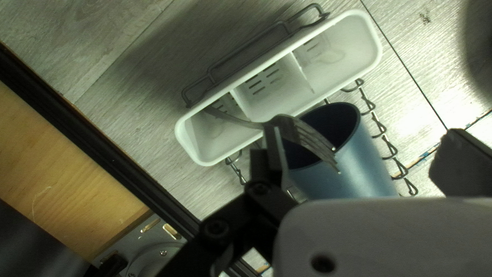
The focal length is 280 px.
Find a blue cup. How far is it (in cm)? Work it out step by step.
Position in the image: (362, 180)
Opposite edges: (294, 182), (373, 144)
Apparent size = √((373 − 294)² + (182 − 144)²) = 88 px
Real size ≈ 7.4 cm
Distance from the camera = focal length × real size / apparent size = 280 × 7.4 / 88 = 23.5 cm
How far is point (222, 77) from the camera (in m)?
0.30
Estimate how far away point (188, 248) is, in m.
0.09
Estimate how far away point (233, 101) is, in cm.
29.8
